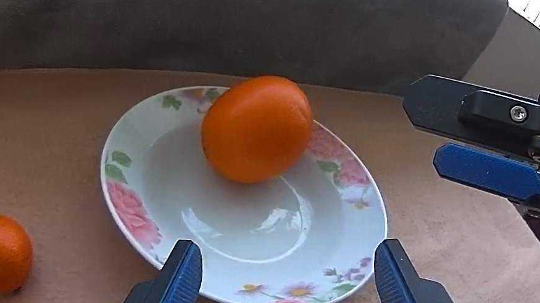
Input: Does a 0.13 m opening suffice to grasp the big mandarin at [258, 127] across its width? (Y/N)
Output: Y
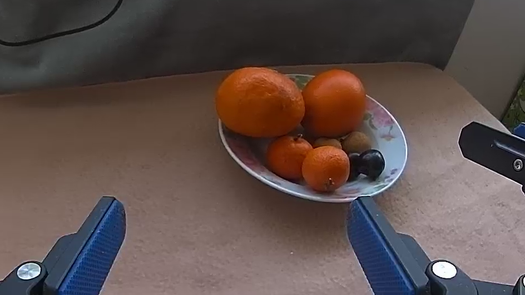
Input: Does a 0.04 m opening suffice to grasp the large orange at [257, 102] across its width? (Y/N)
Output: N
